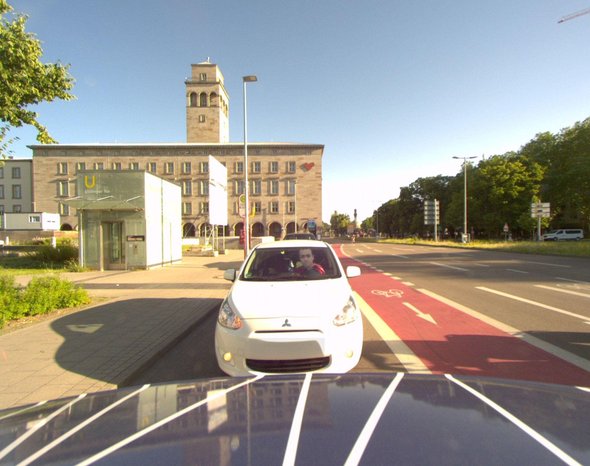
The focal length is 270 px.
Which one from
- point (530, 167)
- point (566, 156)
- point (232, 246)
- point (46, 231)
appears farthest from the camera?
point (566, 156)

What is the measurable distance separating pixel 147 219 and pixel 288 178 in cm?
4586

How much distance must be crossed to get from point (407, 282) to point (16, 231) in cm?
6006

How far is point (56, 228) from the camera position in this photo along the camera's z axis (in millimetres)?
48948

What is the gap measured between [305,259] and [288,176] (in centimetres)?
5337

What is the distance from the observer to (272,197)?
56397 millimetres

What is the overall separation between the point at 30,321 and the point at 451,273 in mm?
11988

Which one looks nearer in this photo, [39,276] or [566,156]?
[39,276]

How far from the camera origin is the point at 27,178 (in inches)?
2438

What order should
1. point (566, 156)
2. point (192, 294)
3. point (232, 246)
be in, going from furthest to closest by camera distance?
point (566, 156) → point (232, 246) → point (192, 294)

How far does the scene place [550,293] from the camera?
6.50 m

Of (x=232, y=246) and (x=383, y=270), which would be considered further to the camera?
(x=232, y=246)

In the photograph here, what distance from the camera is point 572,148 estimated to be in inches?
2115

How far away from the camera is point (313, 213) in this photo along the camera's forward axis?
184 ft

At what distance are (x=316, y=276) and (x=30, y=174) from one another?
82110 millimetres

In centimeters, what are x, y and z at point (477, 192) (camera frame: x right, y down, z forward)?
(4036, -894, 5760)

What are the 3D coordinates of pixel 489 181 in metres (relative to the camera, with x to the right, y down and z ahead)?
(38.41, -10.18, 51.41)

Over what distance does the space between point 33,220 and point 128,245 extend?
164 ft

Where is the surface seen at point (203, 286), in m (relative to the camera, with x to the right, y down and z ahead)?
(-2.82, 1.67, 8.59)

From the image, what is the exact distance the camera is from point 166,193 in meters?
13.5

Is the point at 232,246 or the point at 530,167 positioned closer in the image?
the point at 232,246

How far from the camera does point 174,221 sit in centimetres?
1441

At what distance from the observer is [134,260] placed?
38.5 feet
